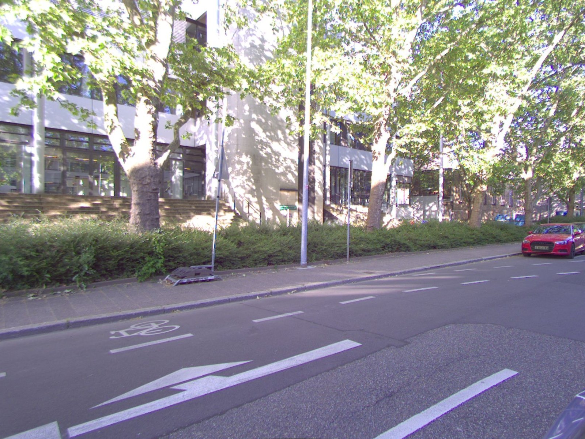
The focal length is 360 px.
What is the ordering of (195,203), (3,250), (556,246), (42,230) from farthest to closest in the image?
(195,203), (556,246), (42,230), (3,250)

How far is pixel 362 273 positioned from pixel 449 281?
2.15 m

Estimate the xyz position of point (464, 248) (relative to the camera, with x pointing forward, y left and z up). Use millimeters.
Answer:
(16472, -7849, -1285)

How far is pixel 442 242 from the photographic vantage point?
1588cm

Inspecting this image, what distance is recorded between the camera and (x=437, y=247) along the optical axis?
16.0 meters

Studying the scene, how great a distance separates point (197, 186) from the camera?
2464cm

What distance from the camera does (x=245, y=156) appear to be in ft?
62.6

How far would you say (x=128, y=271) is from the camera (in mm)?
7791

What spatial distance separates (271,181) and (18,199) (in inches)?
437

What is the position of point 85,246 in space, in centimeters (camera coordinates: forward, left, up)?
(714, 405, -50)

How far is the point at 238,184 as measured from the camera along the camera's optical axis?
19.1m

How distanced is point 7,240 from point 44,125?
13.6 m

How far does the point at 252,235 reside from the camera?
35.2ft

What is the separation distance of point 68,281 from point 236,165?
12637mm

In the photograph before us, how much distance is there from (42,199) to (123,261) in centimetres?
857

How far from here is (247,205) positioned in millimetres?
18985

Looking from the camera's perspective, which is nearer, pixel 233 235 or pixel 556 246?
pixel 233 235

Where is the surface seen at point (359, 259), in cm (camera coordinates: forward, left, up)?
(1225, -228, -129)

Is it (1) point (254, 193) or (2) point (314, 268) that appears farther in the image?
(1) point (254, 193)

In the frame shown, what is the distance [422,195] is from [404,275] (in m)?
39.1

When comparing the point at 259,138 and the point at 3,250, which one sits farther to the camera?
the point at 259,138

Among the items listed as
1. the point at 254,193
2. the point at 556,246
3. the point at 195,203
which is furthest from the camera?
the point at 254,193

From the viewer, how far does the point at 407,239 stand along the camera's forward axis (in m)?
15.3
